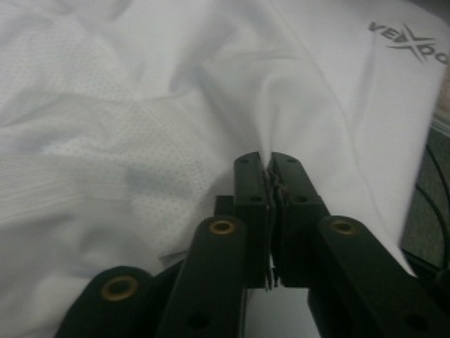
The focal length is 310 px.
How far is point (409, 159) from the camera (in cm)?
14.6
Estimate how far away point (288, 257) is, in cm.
8.1
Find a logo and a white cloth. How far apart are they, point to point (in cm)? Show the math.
Logo: pixel (419, 45), depth ≈ 17.5 cm
White cloth: pixel (108, 97), depth ≈ 14.4 cm
Offset across the image ≈ 17.0 cm
Depth offset = 17.5 - 14.4 = 3.1 cm
Total distance = √(offset across the image² + depth offset²) = √(17.0² + 3.1²) = 17.3 cm
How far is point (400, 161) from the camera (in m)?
0.14
